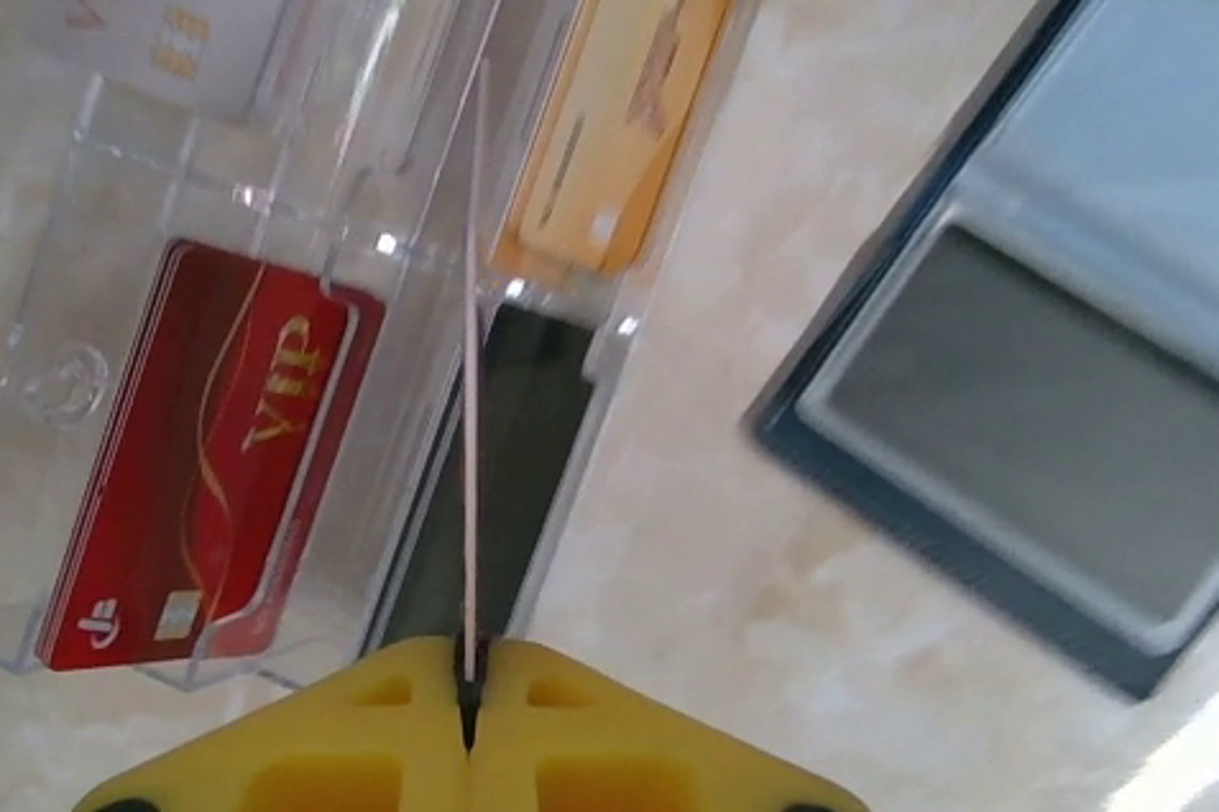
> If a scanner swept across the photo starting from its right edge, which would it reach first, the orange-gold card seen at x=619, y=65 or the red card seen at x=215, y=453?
the orange-gold card
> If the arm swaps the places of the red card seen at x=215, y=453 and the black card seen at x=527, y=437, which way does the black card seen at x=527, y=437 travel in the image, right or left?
left
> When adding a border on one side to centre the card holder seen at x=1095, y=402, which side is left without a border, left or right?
left
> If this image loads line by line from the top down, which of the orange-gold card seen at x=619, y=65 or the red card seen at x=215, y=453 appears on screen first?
the orange-gold card
